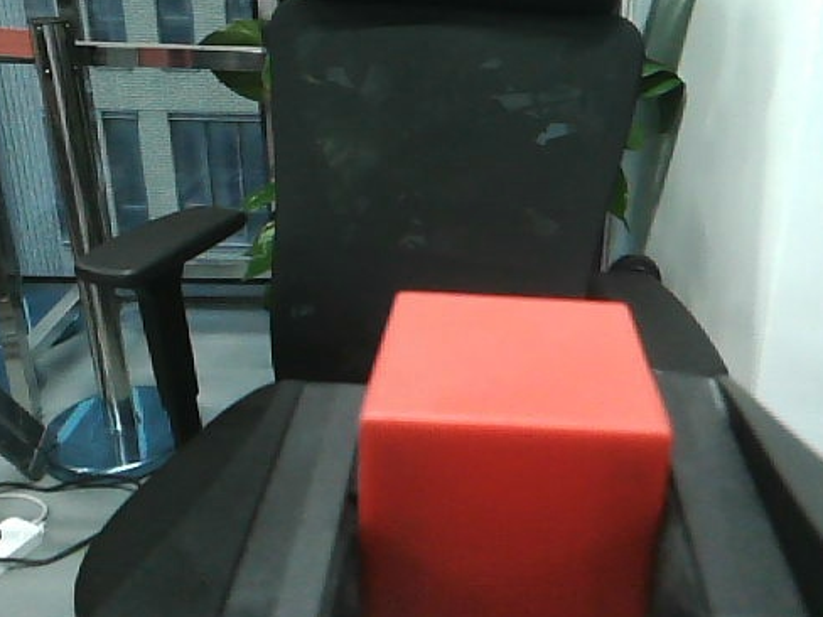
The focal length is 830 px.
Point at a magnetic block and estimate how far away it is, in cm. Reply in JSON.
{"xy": [513, 461], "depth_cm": 8.3}
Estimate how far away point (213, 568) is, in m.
0.079
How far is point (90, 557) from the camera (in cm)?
79.7
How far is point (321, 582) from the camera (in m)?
0.078
